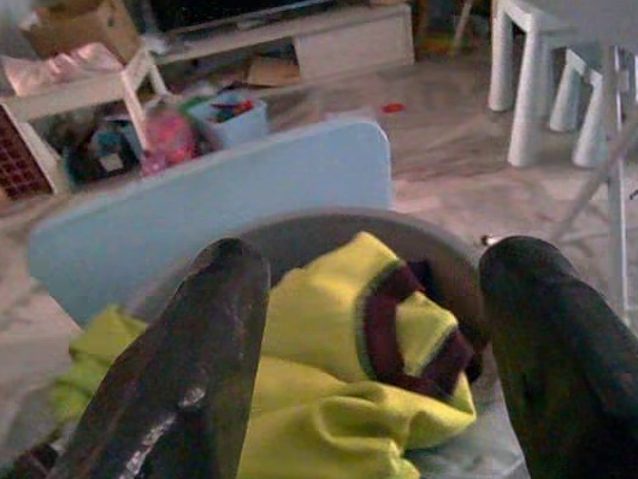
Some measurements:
<question>Is the distance from the camera to point (361,432) greater than the distance to point (229,343)?</question>
<answer>Yep.</answer>
<question>quick q: point (7,437) under 85 cm from the cam?</question>
<answer>Nope.</answer>
<question>What's the distance from my viewpoint to the yellow garment at (315,419)? Roughly is fine.</question>
<answer>21 cm.</answer>
<question>Ranking point (69,242) and point (112,370) by distance from the camera, which comes out farther?</question>
<answer>Point (69,242).</answer>
<question>From this vantage point, how far off is point (23,459)? Roughly is fine.</question>
<answer>86 cm.</answer>
